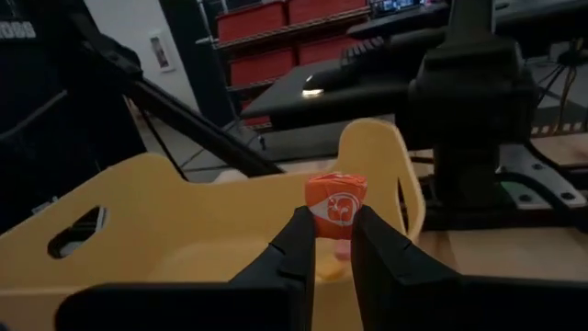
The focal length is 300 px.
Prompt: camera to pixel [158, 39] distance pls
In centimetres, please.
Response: About 359.1 centimetres.

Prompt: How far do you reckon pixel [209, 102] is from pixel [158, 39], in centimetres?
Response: About 108.9 centimetres.

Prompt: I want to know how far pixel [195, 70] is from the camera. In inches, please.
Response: About 129.0 inches.

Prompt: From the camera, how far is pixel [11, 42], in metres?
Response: About 0.419 metres.

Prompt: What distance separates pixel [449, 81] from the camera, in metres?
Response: About 0.228 metres.

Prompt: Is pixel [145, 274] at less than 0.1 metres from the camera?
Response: No.

